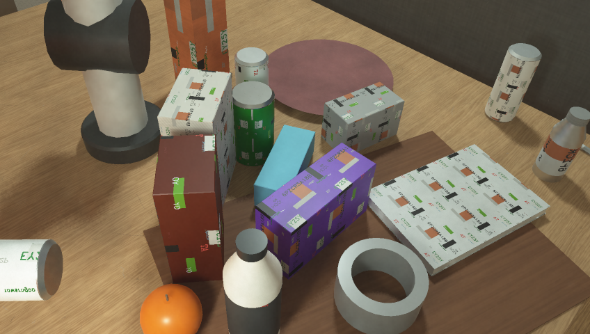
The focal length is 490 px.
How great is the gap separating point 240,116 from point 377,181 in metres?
0.233

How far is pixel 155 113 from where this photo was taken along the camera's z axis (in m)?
0.810

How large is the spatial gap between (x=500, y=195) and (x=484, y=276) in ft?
0.468

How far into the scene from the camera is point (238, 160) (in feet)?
2.546

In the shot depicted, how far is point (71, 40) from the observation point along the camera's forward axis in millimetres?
638

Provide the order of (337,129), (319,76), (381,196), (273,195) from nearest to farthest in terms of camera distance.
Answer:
1. (273,195)
2. (381,196)
3. (337,129)
4. (319,76)

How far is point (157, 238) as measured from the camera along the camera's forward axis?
0.671m

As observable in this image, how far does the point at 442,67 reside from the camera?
1.008 metres

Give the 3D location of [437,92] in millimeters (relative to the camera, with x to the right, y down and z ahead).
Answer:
(273, -142, 945)

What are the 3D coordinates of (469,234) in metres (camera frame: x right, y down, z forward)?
(0.240, 0.092, 0.677)

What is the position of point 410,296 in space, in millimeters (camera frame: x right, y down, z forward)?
(133, 149, 569)

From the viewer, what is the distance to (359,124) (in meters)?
0.770

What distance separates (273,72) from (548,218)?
0.535 m

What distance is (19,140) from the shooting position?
31.56 inches

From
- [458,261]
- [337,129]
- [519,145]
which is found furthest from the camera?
[519,145]

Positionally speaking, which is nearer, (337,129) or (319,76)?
(337,129)

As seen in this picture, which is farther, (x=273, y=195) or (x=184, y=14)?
(x=184, y=14)

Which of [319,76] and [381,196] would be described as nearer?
[381,196]

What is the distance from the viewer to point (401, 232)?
0.675 meters

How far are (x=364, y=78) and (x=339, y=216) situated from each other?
0.397 meters

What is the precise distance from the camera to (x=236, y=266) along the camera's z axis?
1.557 feet

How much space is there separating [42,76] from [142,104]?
0.297 m

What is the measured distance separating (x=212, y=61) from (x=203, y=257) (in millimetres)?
401
